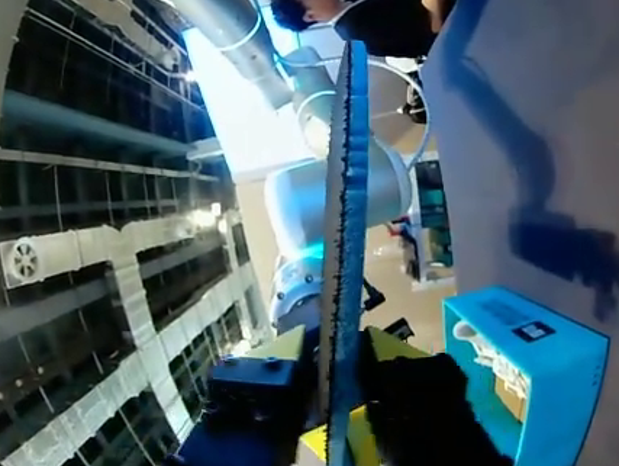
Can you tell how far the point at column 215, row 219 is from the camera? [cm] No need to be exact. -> 674 cm.
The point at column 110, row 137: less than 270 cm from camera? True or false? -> False.
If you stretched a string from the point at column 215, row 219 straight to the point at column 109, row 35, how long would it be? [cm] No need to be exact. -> 454 cm.
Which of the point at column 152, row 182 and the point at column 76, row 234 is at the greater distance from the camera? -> The point at column 152, row 182.
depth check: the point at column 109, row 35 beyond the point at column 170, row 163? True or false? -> False.
